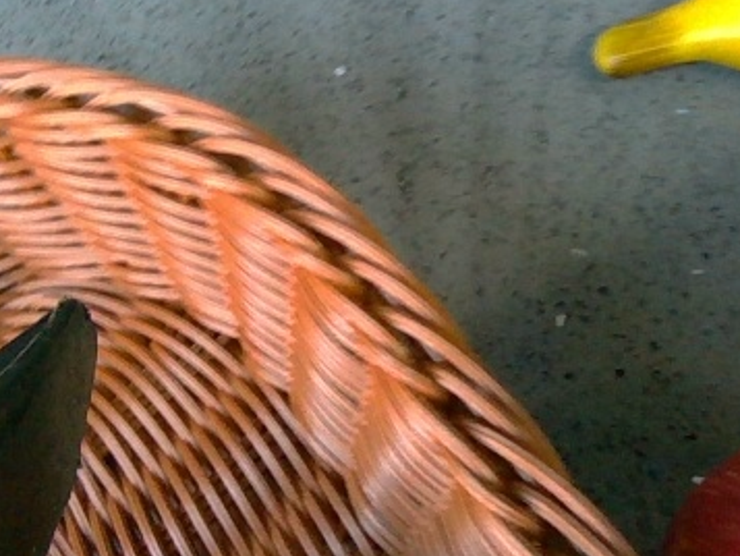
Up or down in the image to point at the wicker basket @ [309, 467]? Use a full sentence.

In image space, the end effector points at the wicker basket after moving down.

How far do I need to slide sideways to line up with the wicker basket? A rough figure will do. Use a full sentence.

To line the gripper up with the wicker basket, it needs to move 18 mm to the left.

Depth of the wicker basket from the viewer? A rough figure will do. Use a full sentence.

Judging by eye, the wicker basket is 201 mm from the camera.

